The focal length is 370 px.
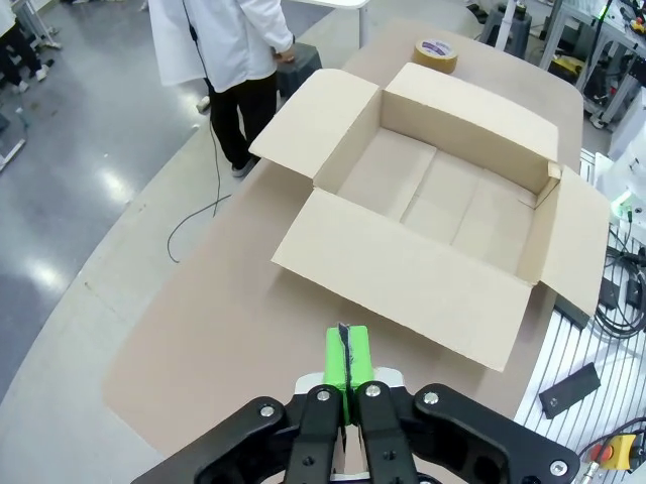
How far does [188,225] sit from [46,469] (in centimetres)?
145.9

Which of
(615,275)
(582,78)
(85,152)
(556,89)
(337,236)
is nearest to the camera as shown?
(337,236)

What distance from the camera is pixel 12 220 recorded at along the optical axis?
1.812m

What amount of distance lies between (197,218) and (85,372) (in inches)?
36.60

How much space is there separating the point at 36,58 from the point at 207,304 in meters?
3.736

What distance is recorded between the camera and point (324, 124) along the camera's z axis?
571 mm

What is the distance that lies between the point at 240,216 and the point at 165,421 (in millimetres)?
371

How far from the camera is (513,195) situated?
623 millimetres

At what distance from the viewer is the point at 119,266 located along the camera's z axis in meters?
1.606

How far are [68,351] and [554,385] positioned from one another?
1.896 metres

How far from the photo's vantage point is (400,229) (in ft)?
1.618

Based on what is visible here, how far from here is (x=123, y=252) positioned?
64.70 inches

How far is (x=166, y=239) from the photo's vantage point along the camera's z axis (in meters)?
1.658

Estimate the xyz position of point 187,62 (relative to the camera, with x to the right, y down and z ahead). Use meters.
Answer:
(-0.457, -0.630, 1.086)

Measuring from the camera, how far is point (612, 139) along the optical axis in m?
1.802

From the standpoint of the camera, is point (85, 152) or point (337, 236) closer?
point (337, 236)

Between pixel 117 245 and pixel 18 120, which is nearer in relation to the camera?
pixel 117 245

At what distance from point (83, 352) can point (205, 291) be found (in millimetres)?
1321

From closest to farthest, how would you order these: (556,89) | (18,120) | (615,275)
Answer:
1. (615,275)
2. (556,89)
3. (18,120)

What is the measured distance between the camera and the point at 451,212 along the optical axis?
2.011ft

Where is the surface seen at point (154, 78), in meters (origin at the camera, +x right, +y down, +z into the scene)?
(-1.211, -1.226, 2.289)

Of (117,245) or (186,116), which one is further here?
(186,116)

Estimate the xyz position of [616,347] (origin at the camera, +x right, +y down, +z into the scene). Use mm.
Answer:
(668, 230, 607)
